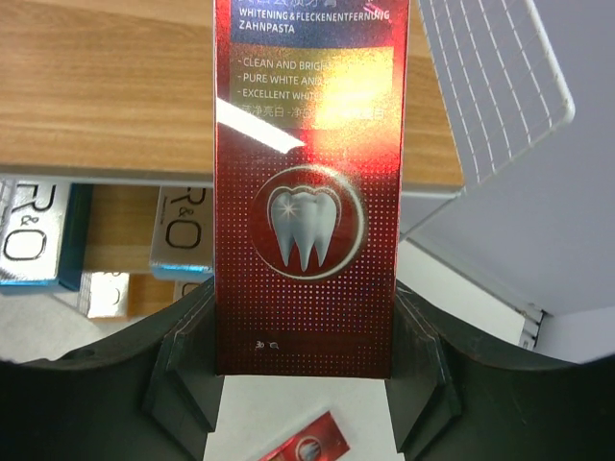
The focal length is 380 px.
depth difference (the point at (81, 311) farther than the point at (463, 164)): 291 millimeters
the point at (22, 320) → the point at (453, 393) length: 589 millimeters
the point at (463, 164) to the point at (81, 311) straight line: 516 millimeters
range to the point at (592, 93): 366 millimeters
